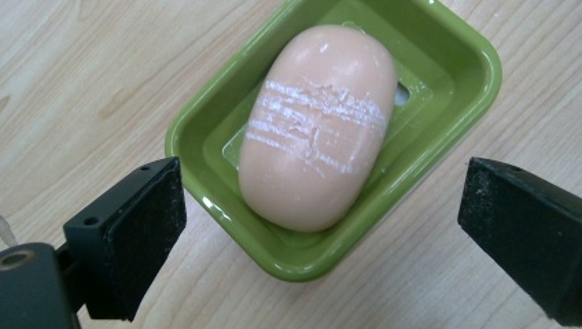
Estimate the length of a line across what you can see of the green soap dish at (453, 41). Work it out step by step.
Real size ≈ 9.7 cm
Edges: (254, 37), (409, 189)
Size in pixels = √((409 - 254)² + (189 - 37)²) = 217 px
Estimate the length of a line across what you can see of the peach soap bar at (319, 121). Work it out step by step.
Real size ≈ 9.1 cm
Edges: (276, 222), (358, 31)
Size in pixels = √((358 - 276)² + (222 - 31)²) = 208 px
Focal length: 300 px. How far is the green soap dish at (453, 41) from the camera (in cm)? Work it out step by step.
Depth = focal length · real size / size in pixels = 300 · 9.7 / 217 = 13.4 cm
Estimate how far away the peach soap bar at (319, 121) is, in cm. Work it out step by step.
Depth = focal length · real size / size in pixels = 300 · 9.1 / 208 = 13.1 cm
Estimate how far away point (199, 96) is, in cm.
13.7
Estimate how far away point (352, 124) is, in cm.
12.0
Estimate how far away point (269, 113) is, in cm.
12.6
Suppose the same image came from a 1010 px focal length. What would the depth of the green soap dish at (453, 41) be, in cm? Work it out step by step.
Depth = focal length · real size / size in pixels = 1010 · 9.7 / 217 = 45.1 cm
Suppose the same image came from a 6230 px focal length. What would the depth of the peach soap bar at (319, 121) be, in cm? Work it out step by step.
Depth = focal length · real size / size in pixels = 6230 · 9.1 / 208 = 272.6 cm
